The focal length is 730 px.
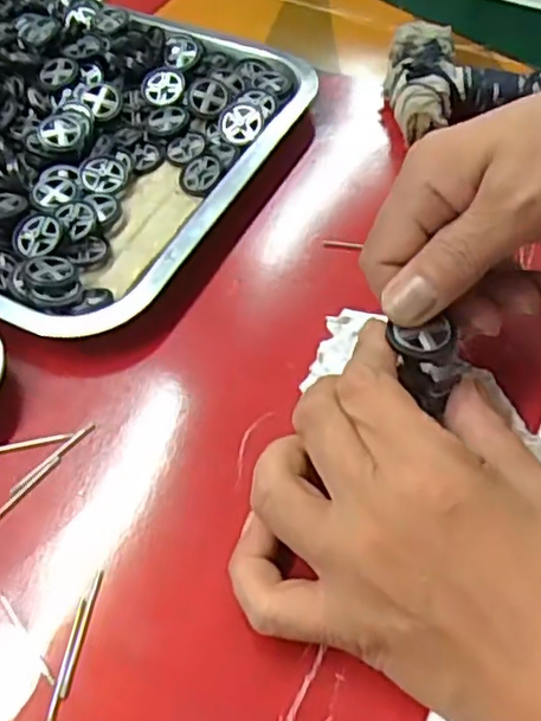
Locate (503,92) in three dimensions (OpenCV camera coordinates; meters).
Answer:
(0.142, -0.163, 0.437)

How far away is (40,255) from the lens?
370mm

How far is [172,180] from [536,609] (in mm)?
300

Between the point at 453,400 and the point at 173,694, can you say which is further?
the point at 453,400

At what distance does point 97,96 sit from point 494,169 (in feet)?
0.903

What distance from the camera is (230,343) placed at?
35.0 centimetres

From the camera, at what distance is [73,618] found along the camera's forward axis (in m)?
0.278

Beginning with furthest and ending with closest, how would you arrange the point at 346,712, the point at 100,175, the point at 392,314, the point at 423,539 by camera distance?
the point at 100,175, the point at 392,314, the point at 346,712, the point at 423,539

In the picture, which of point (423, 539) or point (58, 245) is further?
point (58, 245)

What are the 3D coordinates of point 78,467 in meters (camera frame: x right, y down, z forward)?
(-0.083, 0.045, 0.318)

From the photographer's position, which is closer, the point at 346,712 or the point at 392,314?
the point at 346,712

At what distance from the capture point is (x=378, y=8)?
522 mm

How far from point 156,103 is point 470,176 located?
24.6cm

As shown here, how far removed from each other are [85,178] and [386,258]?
0.663 ft

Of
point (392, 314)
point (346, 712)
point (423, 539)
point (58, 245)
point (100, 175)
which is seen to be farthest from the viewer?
point (100, 175)

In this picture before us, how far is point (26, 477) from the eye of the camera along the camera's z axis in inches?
12.40

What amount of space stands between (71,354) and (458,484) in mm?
189

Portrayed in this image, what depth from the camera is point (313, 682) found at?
0.267 metres

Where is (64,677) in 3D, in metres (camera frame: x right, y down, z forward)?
(-0.073, 0.112, 0.266)

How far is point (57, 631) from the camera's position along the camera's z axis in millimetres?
275

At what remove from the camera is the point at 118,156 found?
423mm

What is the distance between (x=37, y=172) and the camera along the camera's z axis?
416 millimetres

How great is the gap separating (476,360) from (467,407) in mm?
56
